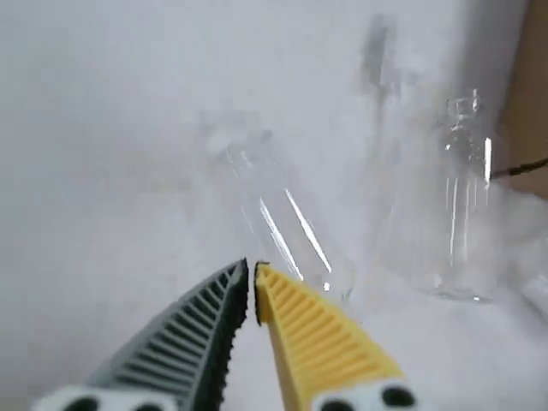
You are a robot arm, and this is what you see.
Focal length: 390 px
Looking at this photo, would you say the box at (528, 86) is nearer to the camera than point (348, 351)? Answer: Nope
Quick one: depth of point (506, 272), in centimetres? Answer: 23 centimetres
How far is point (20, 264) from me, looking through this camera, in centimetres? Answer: 23 centimetres
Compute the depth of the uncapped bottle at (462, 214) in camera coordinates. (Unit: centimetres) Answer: 23 centimetres
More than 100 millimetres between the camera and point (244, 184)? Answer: Yep
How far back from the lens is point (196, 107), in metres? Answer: 0.24 metres
